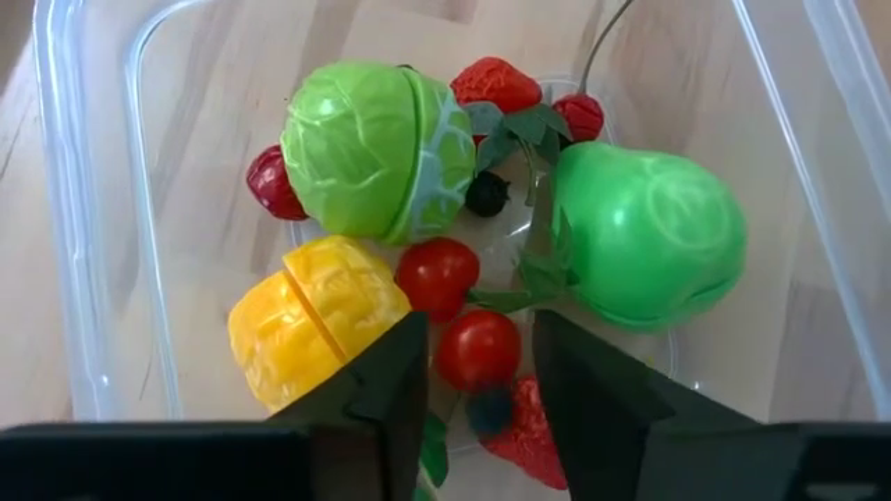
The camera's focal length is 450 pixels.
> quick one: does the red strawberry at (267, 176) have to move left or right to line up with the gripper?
Right
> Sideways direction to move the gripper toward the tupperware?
Right
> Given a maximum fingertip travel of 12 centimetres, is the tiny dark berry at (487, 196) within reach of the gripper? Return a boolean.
True
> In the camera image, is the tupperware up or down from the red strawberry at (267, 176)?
Up
